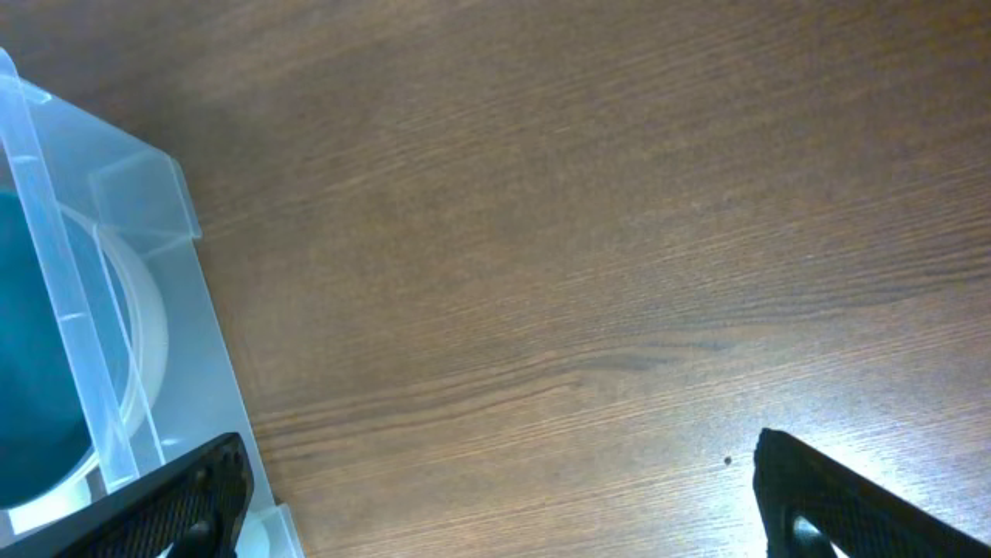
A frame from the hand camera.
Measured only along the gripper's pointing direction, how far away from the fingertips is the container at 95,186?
around 21.4 centimetres
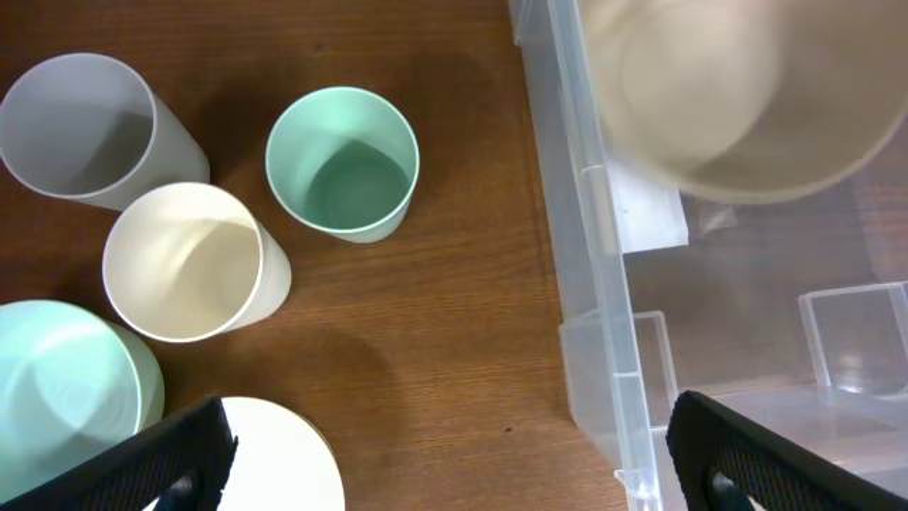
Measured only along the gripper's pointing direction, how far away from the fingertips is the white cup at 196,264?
around 18.2 centimetres
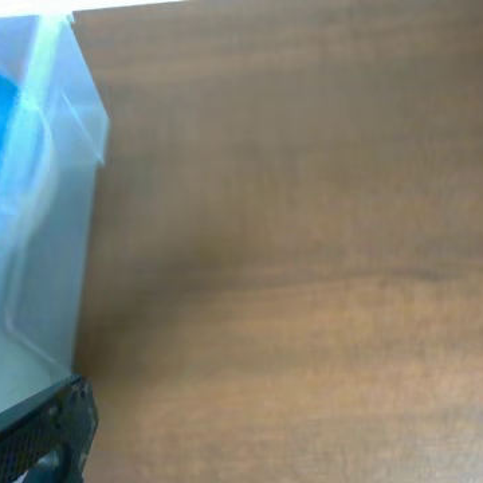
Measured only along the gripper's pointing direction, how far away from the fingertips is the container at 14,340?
around 13.1 centimetres
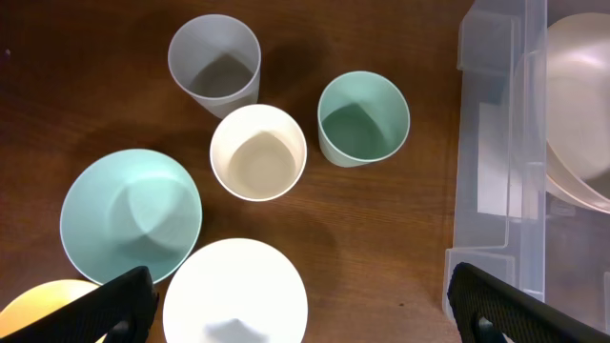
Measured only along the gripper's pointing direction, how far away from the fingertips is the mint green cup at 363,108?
around 23.8 centimetres
